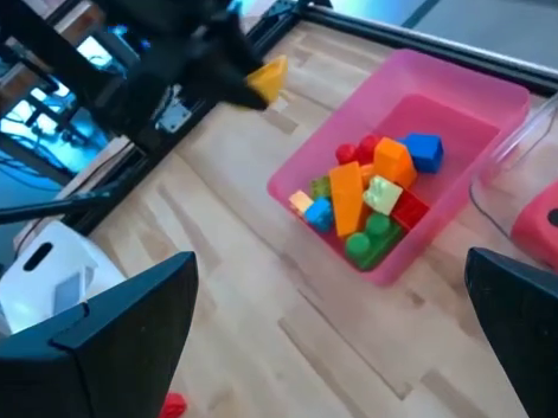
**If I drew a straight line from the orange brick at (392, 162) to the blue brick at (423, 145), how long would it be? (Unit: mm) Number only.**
54

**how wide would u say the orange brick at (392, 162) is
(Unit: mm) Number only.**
39

